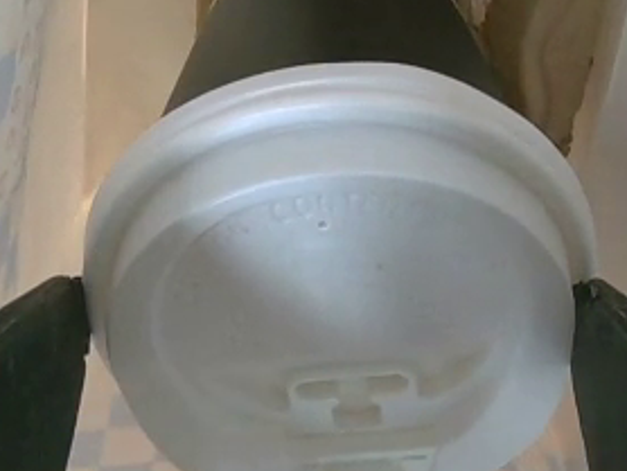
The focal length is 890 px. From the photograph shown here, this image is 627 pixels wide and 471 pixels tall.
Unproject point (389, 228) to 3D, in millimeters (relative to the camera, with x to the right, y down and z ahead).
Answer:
(11, -1, 127)

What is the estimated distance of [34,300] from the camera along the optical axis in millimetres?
134

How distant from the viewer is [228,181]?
0.413 ft

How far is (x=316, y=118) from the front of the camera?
5.00 inches

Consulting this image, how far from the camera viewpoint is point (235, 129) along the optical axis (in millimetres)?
129

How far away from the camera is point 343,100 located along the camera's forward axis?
0.414 feet

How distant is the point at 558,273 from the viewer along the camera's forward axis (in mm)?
134

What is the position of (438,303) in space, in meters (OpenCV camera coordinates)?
(0.019, 0.010, 0.135)

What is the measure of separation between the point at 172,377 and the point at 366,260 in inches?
1.51

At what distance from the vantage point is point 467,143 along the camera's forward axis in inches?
5.05

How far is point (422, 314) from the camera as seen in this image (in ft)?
0.445

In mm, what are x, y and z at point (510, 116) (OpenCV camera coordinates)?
(30, -18, 133)

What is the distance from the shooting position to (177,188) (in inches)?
5.12

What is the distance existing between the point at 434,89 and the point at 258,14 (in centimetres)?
5.6

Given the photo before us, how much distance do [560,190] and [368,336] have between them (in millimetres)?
38

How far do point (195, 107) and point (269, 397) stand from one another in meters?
0.049
